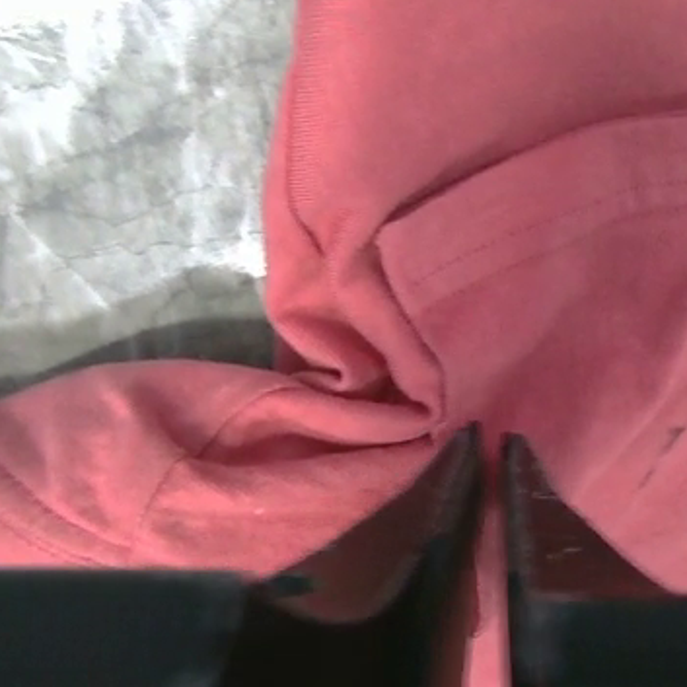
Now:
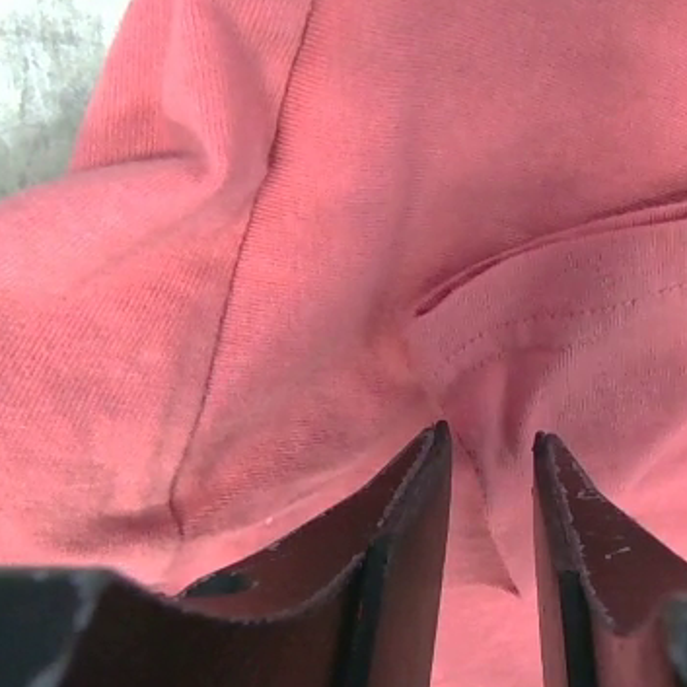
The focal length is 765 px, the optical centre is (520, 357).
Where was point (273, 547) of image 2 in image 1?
on the gripper
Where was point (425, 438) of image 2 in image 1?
on the gripper
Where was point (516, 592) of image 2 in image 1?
hidden
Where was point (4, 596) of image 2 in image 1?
on the gripper
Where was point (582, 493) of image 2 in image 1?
on the gripper
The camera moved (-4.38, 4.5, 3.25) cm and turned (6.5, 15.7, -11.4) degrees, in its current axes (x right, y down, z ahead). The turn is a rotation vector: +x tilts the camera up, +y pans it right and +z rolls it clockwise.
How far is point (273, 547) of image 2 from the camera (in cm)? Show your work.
In image 1: it moves with the camera, so can't triangulate
Depth ~ 8.9 cm
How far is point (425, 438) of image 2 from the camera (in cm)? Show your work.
In image 1: it moves with the camera, so can't triangulate
Depth ~ 13.8 cm
